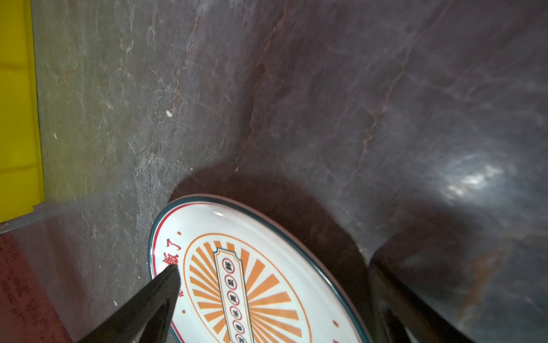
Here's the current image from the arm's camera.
Give me the range from the camera to point (80, 23). Spell it out.
=> Sixteen centimetres.
10 centimetres: is point (408, 188) farther than that from the camera? (yes/no)
=> No.
Say the depth of point (368, 324). Spell it out.
=> Ten centimetres.
Give the depth of point (388, 77) relative to the camera. Spell it out.
=> Seven centimetres.
Which is the closer of the two, point (414, 146) or point (80, 164)?
=> Point (414, 146).
